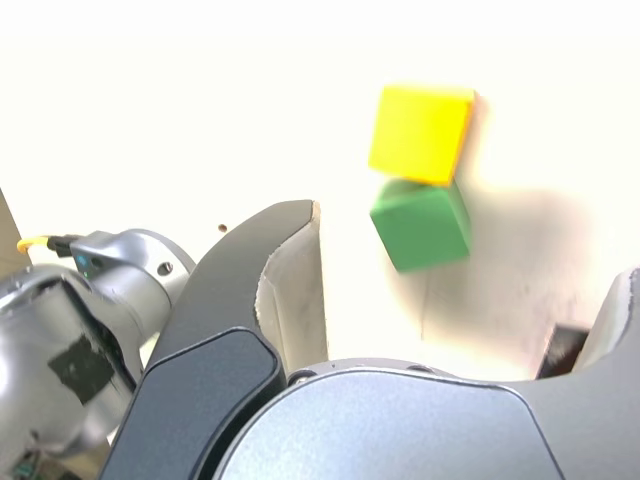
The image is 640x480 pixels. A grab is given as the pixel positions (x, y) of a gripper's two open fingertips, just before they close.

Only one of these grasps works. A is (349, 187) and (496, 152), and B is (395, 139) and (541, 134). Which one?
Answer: A

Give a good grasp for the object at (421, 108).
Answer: [[359, 173], [476, 166]]

